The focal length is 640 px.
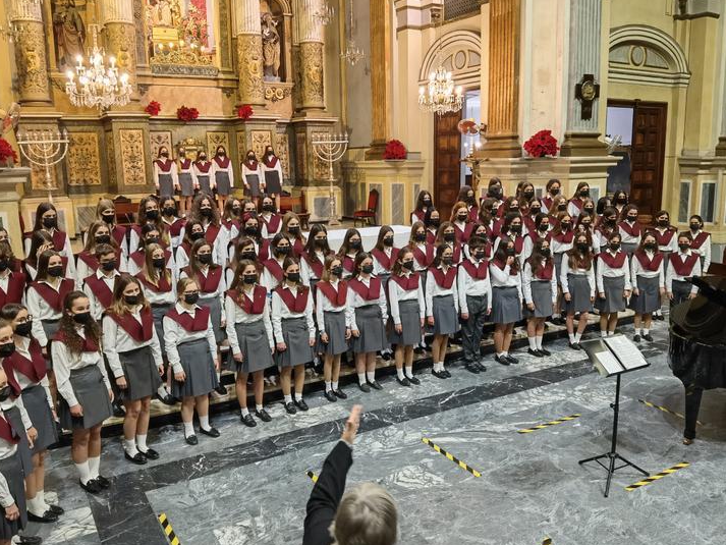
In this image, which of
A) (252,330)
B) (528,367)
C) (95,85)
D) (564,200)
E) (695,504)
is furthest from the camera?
(95,85)

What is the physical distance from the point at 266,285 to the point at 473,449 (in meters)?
2.93

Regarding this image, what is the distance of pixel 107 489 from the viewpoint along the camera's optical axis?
17.9 feet

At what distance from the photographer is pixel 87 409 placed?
5157 millimetres

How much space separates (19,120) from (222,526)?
13.2 meters

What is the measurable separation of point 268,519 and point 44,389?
6.49 ft

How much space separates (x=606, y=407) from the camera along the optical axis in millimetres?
6970

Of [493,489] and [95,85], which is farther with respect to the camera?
[95,85]

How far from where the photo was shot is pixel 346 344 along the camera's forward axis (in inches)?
287

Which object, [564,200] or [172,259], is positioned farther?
[564,200]

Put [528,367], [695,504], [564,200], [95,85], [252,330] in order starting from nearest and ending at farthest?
[695,504]
[252,330]
[528,367]
[564,200]
[95,85]

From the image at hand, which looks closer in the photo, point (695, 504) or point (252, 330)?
point (695, 504)

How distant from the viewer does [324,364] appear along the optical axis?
25.3ft

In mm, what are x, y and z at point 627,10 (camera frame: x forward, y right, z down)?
(14203, 5912, -5835)

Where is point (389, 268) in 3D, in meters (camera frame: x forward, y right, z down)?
(8.09, 0.34, -0.05)

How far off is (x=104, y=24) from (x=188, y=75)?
2.48 m

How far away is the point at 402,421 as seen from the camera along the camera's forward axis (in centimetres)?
674

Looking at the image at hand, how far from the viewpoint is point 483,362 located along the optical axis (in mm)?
8617

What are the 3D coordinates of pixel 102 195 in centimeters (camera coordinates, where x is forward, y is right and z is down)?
(1630, -657, -195)

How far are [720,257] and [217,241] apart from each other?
11743mm

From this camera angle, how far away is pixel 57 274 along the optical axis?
20.7ft

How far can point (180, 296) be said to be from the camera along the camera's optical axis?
6.09 m

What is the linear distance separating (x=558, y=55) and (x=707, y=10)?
4659mm
